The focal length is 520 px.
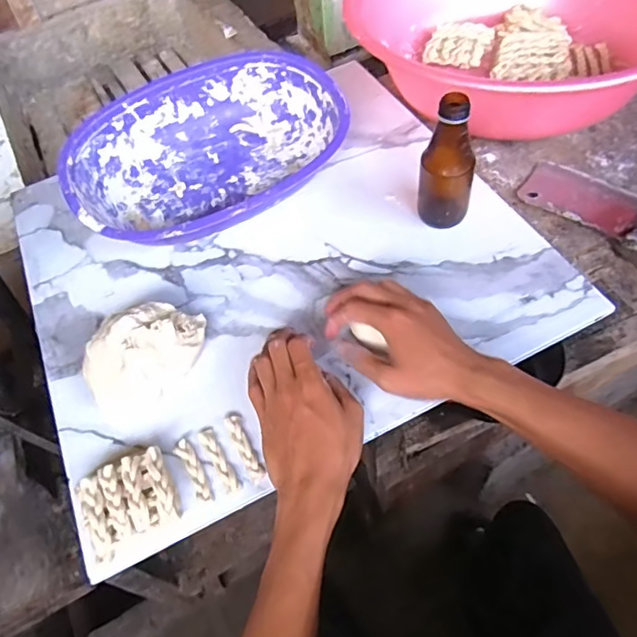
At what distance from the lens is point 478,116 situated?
0.62 m

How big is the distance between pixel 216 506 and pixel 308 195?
34.2 centimetres

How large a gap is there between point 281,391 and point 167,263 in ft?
0.75

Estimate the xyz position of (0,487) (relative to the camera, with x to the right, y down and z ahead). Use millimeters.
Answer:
(-409, 217, 670)

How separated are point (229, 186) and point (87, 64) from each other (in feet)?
3.94

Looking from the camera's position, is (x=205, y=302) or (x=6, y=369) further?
(x=6, y=369)

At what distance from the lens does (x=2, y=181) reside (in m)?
1.01

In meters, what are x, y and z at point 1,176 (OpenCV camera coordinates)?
(-0.619, -0.278, 1.020)

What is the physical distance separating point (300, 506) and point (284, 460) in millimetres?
37

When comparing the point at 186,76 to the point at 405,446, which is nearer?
the point at 186,76

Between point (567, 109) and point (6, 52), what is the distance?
143.7cm

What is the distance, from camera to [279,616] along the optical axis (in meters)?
0.33

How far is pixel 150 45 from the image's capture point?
1557mm

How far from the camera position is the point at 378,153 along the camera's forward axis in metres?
0.62

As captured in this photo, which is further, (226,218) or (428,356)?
(226,218)

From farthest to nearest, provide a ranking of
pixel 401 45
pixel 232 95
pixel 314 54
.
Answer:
1. pixel 314 54
2. pixel 401 45
3. pixel 232 95

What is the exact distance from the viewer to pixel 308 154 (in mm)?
625

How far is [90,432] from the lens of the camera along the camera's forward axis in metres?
0.46

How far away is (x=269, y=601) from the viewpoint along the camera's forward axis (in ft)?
1.12

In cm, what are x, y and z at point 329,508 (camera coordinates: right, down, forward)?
(0.8, 13.6, 37.3)

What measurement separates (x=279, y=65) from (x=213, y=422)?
42.3 centimetres

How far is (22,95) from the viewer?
1.44 metres

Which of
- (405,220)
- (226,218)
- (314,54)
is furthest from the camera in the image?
(314,54)
